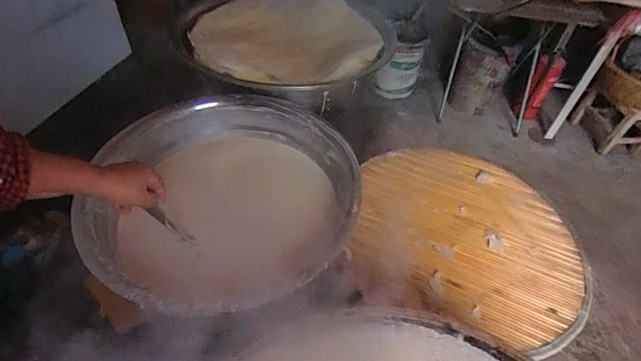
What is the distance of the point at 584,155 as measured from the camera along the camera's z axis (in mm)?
1796

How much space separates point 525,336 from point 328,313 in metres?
0.447

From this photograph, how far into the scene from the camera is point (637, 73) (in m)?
1.624

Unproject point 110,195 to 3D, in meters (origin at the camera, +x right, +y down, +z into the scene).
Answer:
(-0.286, 0.020, 0.487)

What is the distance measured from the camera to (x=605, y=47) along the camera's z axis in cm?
156.8

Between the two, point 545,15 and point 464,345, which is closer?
point 464,345

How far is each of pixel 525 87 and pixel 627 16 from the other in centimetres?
48.6

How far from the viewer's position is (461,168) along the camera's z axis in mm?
1009

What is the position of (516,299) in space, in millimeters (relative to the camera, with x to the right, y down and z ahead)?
(413, 251, 757)

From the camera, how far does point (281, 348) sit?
0.486 metres

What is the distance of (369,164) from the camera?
3.282 feet

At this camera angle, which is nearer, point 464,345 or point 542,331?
point 464,345

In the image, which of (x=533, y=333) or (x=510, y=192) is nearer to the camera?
(x=533, y=333)

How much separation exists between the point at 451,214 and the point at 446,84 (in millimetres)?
1303

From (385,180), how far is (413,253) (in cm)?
22.0

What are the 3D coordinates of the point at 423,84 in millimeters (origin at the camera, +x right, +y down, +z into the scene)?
(589, -552, 2053)

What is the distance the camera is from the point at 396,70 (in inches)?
76.71

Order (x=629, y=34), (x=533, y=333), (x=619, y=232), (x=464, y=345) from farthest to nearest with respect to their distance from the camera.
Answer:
(x=619, y=232)
(x=629, y=34)
(x=533, y=333)
(x=464, y=345)

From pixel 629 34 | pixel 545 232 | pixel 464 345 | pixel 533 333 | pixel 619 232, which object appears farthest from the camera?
pixel 619 232

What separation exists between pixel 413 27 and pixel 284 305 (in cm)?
160.5

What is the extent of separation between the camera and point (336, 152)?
86.5cm

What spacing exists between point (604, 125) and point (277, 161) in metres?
1.829

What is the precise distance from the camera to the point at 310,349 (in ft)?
1.592
